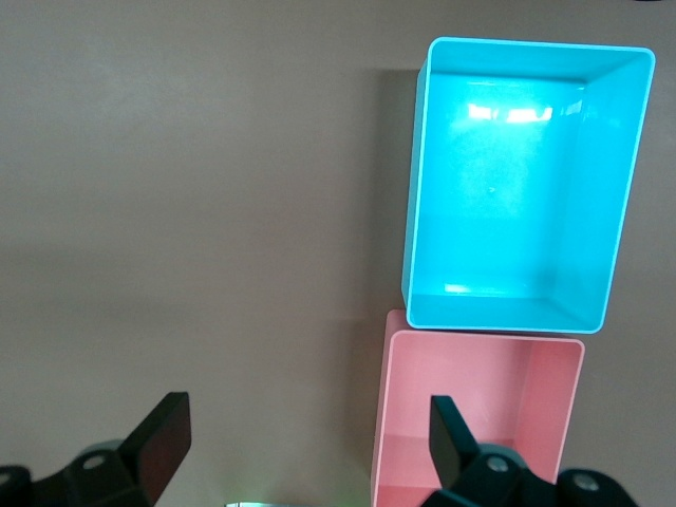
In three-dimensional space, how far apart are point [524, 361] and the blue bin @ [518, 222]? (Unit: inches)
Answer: They're about 8.3 inches apart.
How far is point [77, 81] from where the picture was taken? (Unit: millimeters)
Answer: That's 508 millimeters.
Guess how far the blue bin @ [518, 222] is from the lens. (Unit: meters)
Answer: Roughly 0.559 meters from the viewpoint.
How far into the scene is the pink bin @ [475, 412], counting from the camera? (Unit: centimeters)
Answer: It's roughly 62.2 centimeters from the lens.
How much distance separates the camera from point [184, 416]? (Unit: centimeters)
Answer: Approximately 14.4 centimeters.
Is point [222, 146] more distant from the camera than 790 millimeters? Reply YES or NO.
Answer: NO
